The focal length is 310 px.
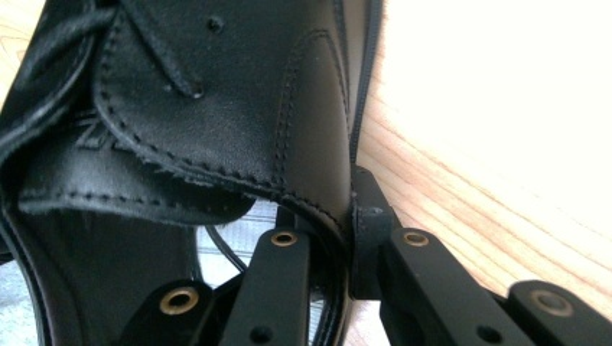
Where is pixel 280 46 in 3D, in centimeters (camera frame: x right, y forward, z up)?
(-0.6, 7.8, 3.2)

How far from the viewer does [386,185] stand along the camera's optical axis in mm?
137

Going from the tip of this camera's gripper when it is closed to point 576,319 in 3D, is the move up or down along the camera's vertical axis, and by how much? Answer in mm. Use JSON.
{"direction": "down", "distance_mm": 17}

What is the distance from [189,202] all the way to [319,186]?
3.0cm

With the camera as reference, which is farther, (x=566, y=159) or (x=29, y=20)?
(x=29, y=20)

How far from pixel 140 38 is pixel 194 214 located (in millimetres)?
40

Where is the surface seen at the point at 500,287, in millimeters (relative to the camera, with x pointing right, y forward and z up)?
(77, 123, -45)

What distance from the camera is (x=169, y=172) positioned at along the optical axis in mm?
63

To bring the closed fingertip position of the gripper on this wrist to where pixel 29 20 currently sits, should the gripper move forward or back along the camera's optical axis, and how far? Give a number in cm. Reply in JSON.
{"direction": "forward", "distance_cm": 11.8}

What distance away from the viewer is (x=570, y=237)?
0.369ft

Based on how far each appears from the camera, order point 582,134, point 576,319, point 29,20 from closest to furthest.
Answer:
1. point 576,319
2. point 582,134
3. point 29,20

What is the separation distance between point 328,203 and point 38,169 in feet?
0.20

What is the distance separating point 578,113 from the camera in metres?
0.11

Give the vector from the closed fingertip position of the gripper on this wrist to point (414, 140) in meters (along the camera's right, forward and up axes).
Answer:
(0.037, 0.019, 0.022)

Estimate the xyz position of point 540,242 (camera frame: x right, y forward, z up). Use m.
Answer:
(0.088, 0.116, -0.026)

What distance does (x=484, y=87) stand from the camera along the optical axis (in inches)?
4.70

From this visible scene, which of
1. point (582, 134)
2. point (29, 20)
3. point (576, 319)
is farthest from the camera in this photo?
point (29, 20)

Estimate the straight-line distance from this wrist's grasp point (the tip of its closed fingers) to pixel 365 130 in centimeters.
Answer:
4.2

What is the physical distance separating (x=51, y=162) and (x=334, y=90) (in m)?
0.07

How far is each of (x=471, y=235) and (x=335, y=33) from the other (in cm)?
9.4

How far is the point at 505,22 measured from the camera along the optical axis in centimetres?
11.5

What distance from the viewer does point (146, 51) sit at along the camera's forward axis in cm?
6.7

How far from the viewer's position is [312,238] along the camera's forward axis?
0.08 metres

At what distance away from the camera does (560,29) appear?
109 millimetres

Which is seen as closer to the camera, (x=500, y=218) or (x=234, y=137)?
(x=234, y=137)

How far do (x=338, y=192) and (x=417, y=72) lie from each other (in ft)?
0.25
